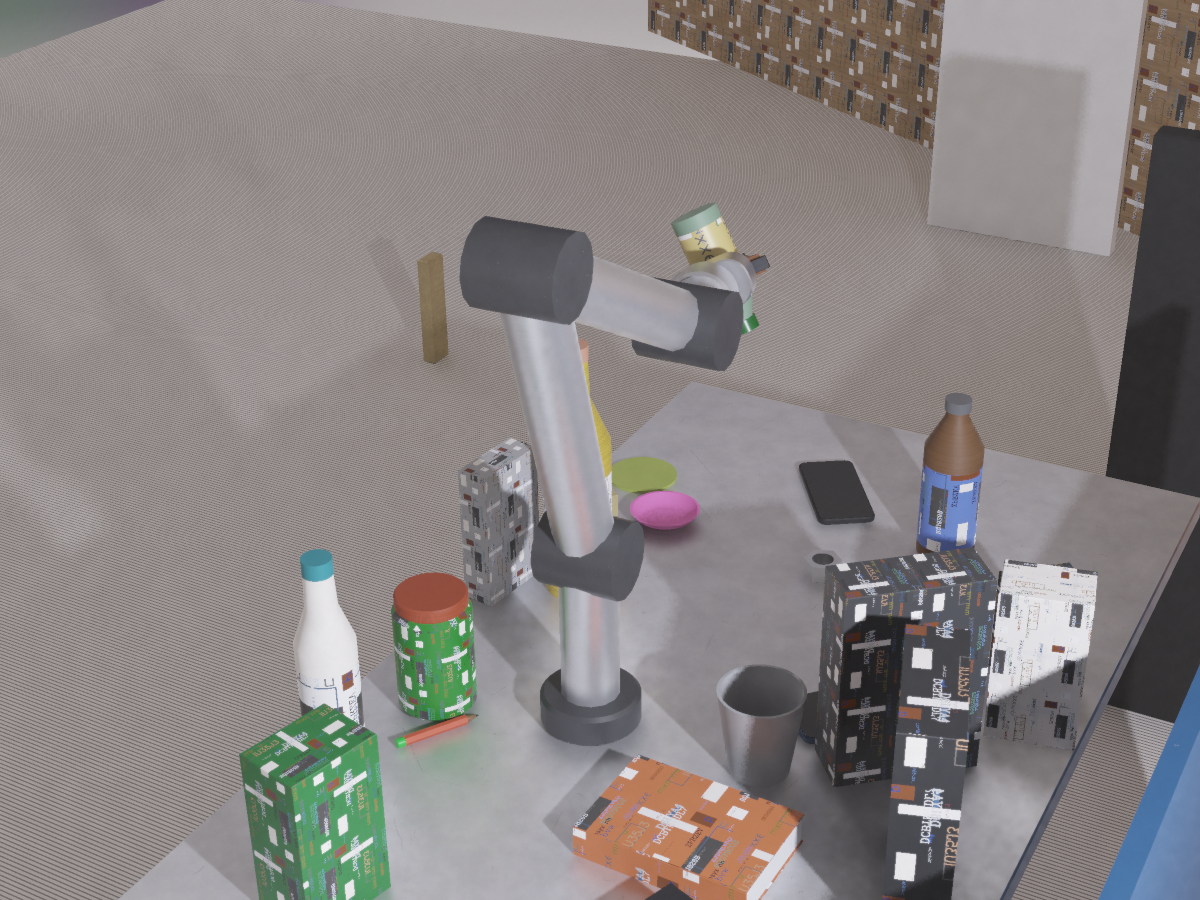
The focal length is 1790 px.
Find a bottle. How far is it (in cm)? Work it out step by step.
Position in the image: (950, 480)
Endpoints: (922, 471), (981, 477)
Span in pixels = √((981 - 922)² + (477 - 471)²) = 59 px
Actual span ≈ 6.7 cm
Distance from the camera = focal length · actual span / span in pixels = 1790 · 6.7 / 59 = 203.3 cm
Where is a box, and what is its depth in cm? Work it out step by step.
Position in the image: (317, 810)
Endpoints: (247, 810), (382, 798)
Span in pixels = √((382 - 247)² + (810 - 798)²) = 136 px
Actual span ≈ 11.5 cm
Distance from the camera = focal length · actual span / span in pixels = 1790 · 11.5 / 136 = 151.4 cm
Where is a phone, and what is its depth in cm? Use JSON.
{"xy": [836, 492], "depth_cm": 219.5}
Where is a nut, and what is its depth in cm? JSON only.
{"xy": [818, 563], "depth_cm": 205.7}
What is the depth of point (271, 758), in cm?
149.6
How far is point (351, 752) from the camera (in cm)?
150.6
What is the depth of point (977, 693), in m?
1.70
